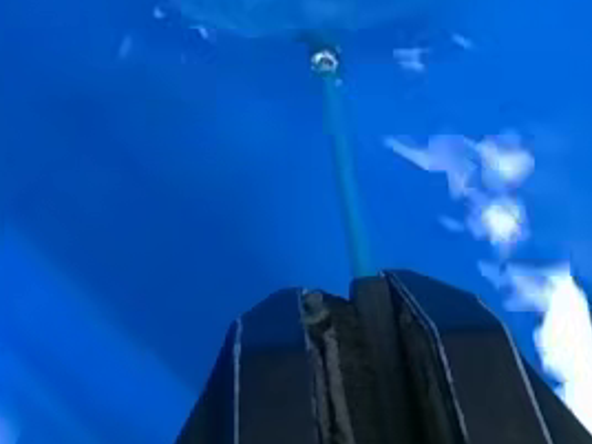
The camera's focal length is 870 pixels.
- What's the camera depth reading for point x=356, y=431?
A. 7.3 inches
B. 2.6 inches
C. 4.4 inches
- B.
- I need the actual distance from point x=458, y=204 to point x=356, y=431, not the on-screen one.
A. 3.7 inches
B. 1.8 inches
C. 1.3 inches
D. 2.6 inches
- A.
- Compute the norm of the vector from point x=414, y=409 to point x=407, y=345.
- 0.3 inches
